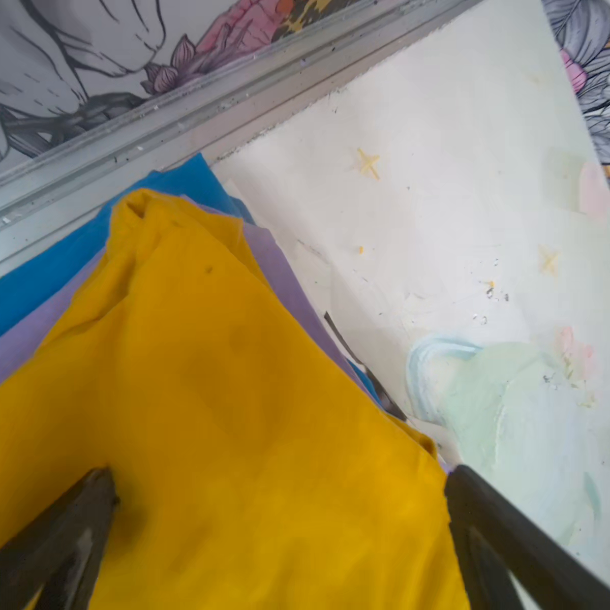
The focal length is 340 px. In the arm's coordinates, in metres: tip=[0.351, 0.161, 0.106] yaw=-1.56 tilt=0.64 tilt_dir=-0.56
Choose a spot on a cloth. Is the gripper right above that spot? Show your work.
Cloth: at (281, 505)
Where the gripper would land: (257, 465)
Gap right in the image ~ 0.009 m
Gap up in the image ~ -0.014 m
Image right, in the arm's axes = (cos(yaw), sin(yaw)) = (cos(-1.56), sin(-1.56)) = (0.011, -1.000)
Image up, in the arm's axes = (-sin(yaw), cos(yaw)) = (1.000, 0.011)
Move = gap right * image right + gap up * image up = 0.009 * (0.011, -1.000) + (-0.014) * (1.000, 0.011) = (-0.014, -0.009) m
Goal = tip + move = (0.351, 0.161) + (-0.014, -0.009) = (0.337, 0.152) m
Distance to move = sqrt((-0.014)**2 + (-0.009)**2) = 0.017 m
Lined up (within 0.02 m)? 0.017 < 0.02, so yes
